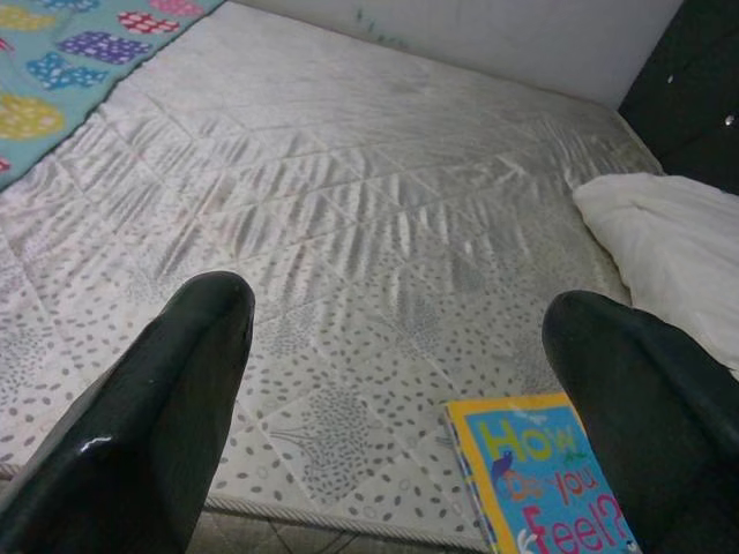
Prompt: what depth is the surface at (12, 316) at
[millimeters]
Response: 457 mm.

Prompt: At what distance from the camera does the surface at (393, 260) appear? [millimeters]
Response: 658 mm.

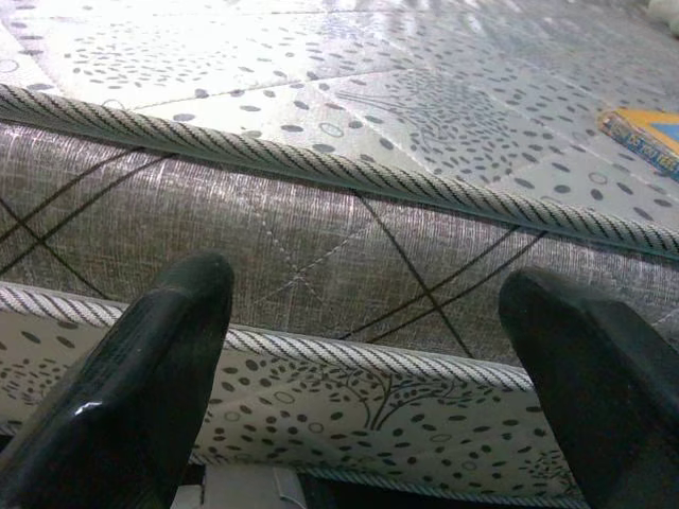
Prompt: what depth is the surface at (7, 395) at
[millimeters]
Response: 212 mm.

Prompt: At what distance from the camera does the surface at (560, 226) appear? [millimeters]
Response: 169 mm.

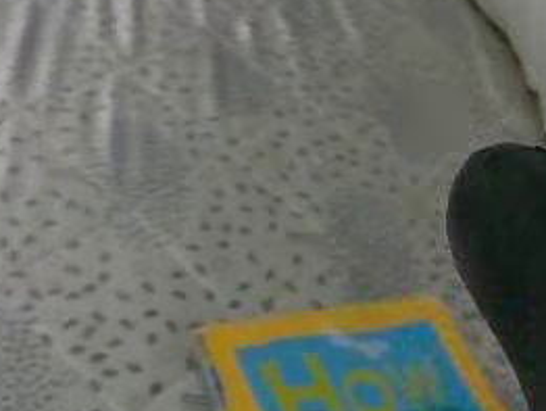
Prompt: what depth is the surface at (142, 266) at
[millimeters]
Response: 505 mm.

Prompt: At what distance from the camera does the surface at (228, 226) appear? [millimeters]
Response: 551 mm.

